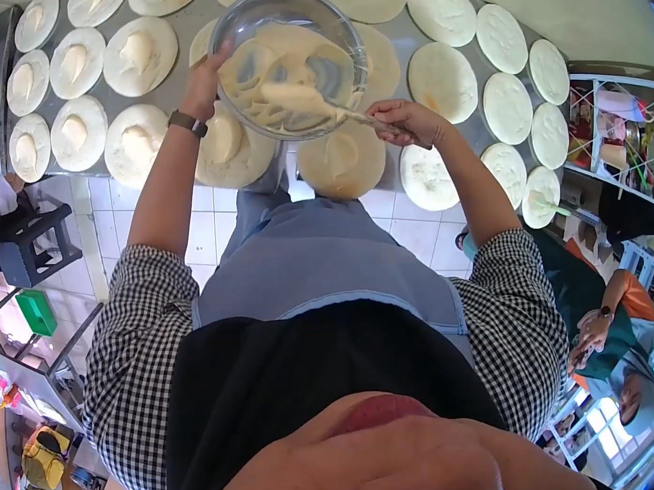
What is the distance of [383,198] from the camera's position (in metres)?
1.420

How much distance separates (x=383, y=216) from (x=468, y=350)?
1277 millimetres

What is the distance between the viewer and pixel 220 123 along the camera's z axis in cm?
52.1

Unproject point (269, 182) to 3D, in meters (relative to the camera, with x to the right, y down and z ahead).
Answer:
(-0.124, -0.139, 0.617)

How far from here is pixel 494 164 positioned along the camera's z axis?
66.4cm

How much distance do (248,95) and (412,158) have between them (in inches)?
15.39

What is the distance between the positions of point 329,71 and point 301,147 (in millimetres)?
176

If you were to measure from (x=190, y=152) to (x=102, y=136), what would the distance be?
405 mm

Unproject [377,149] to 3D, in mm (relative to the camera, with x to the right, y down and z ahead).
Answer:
(116, -208, 606)

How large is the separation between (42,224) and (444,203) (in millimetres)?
2042

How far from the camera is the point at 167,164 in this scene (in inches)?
12.54

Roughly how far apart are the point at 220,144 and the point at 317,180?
0.730 ft

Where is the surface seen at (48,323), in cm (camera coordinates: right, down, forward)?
(-214.4, 66.2, 140.7)

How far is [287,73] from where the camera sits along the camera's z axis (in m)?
0.444

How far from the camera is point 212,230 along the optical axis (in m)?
1.333

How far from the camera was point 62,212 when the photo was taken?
1144 mm

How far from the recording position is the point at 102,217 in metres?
1.246

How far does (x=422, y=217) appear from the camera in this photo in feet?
4.840
